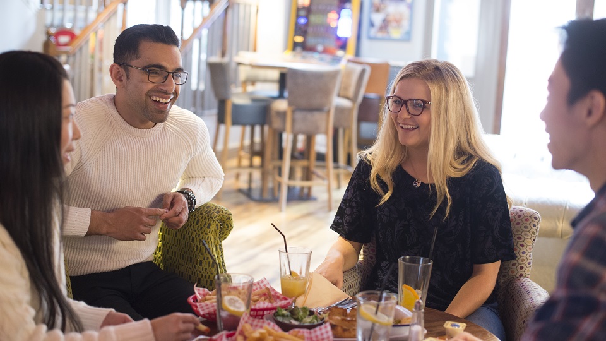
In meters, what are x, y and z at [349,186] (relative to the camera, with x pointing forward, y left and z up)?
(2.07, -0.15, -0.05)

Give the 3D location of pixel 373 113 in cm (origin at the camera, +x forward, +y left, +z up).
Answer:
(659, -72, 58)

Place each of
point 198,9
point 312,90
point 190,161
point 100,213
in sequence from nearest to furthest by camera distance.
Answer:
1. point 100,213
2. point 190,161
3. point 312,90
4. point 198,9

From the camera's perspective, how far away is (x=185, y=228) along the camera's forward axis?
2154mm

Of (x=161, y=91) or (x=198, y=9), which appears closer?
(x=161, y=91)

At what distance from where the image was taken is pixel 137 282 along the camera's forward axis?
6.61 ft

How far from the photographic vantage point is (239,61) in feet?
18.1

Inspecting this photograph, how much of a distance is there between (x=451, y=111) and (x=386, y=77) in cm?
490

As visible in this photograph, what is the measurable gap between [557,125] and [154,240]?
1.39m

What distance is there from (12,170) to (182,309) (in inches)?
34.3

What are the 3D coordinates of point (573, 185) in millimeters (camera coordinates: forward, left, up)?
(3465, -1450, -80)

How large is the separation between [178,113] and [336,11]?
629cm

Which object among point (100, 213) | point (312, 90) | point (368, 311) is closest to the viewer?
point (368, 311)

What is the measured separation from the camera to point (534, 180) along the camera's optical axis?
11.5ft

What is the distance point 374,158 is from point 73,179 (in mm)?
931

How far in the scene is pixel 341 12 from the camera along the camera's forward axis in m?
8.13

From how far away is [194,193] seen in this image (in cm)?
214

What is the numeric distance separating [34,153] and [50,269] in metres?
0.24

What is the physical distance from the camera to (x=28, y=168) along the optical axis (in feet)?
4.16

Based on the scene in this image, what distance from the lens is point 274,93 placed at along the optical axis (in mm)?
6176

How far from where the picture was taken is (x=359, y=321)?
1273 millimetres

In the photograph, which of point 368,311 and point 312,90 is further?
point 312,90
